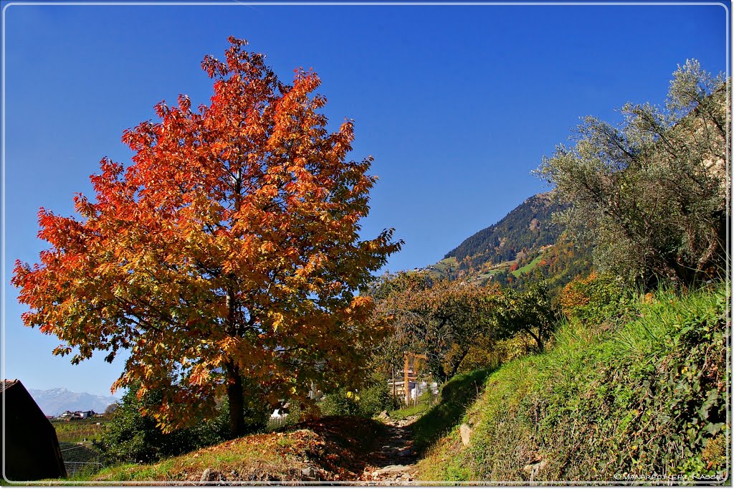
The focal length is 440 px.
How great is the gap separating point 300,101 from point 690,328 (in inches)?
415

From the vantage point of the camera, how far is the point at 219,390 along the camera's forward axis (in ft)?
34.2

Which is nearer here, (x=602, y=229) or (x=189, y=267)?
(x=189, y=267)

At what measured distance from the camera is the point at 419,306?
28.1m

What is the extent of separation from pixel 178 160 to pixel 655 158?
13.6 metres

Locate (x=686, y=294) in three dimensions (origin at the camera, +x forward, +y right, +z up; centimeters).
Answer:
(748, 545, -85)

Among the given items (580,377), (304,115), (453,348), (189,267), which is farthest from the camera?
(453,348)

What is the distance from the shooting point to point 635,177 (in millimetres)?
13453

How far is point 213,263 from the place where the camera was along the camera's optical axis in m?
10.0

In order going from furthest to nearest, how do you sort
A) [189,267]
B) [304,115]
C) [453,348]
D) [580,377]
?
[453,348], [304,115], [189,267], [580,377]

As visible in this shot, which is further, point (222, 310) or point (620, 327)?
point (222, 310)

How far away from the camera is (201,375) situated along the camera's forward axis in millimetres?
8969

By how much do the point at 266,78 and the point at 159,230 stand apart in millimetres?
5738

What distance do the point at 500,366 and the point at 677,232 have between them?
6.56m

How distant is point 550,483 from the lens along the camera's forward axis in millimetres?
5961

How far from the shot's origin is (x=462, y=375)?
2003cm

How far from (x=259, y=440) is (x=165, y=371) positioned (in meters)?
2.67

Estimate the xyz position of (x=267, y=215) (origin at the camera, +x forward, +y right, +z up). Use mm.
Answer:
(10133, -2311, 671)

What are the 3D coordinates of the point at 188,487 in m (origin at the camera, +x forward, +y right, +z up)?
(7.14, -2.91, -3.97)

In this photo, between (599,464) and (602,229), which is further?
(602,229)

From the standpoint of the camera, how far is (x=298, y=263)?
10516 millimetres

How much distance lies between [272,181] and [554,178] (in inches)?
376

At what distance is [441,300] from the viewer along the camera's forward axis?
28.1 metres
